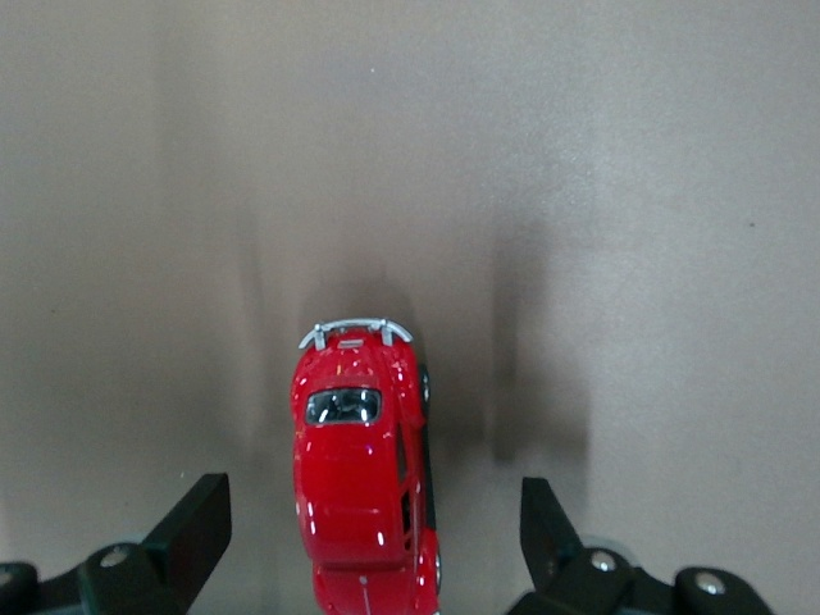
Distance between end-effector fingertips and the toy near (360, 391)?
3.7cm
